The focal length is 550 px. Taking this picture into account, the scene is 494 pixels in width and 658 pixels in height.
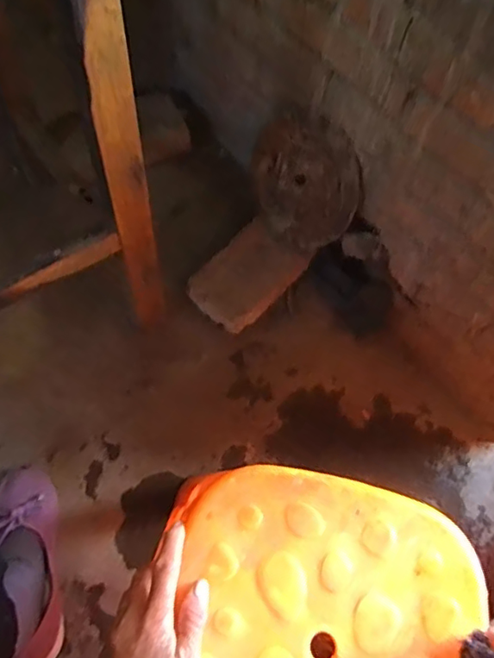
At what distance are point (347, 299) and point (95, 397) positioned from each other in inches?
15.73

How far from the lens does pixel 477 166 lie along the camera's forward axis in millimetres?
575

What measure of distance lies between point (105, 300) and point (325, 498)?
49.9cm

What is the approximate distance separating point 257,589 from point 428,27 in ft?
1.76

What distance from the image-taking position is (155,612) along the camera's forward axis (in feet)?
1.29

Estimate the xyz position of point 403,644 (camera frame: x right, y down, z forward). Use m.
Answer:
(0.117, 0.234, 0.416)

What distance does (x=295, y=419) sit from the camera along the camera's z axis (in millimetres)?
785

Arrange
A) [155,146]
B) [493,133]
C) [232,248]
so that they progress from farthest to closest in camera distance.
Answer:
[155,146] > [232,248] > [493,133]

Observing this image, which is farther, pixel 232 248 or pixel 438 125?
pixel 232 248

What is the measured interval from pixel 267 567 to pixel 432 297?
44.7 centimetres

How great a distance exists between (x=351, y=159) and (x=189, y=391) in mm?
385

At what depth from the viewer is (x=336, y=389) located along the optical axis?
0.81 meters

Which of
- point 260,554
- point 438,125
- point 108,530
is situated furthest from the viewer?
point 108,530

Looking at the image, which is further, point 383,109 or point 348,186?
point 348,186

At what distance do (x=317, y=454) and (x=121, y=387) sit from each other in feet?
0.96

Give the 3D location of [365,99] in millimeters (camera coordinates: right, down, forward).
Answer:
(143, -276, 655)

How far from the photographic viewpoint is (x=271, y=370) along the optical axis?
811 millimetres

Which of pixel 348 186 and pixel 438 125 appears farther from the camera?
pixel 348 186

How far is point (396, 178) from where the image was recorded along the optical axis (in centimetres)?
68.8

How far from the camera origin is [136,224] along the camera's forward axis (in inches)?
24.66

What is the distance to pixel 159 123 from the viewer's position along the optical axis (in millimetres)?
962

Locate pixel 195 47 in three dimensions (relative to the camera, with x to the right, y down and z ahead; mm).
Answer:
(-85, -463, 898)

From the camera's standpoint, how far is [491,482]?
2.488 feet
